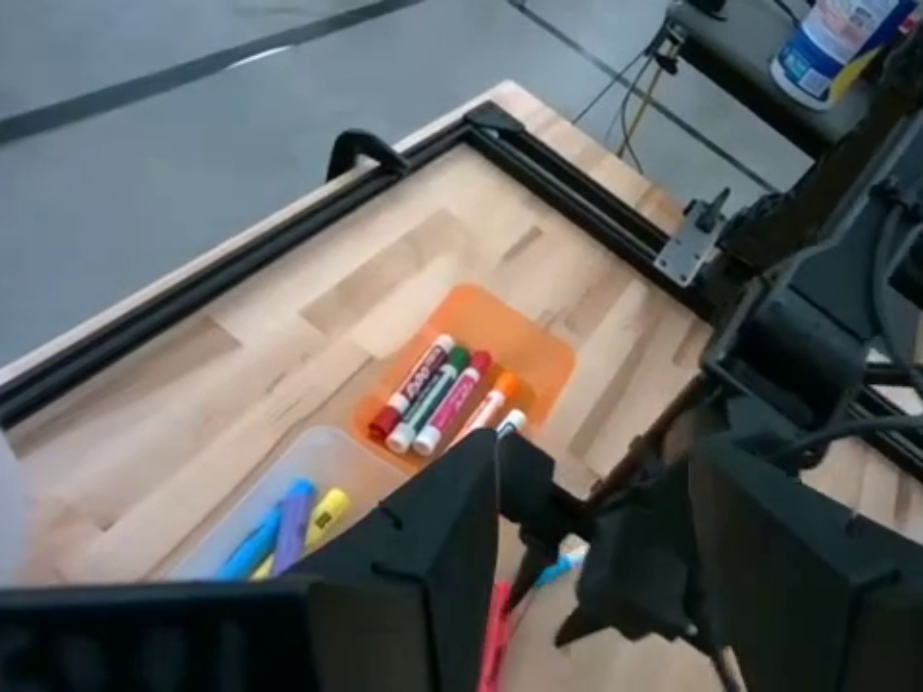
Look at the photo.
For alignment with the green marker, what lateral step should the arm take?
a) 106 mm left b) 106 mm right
a
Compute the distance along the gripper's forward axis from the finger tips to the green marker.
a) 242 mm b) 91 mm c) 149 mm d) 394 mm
d
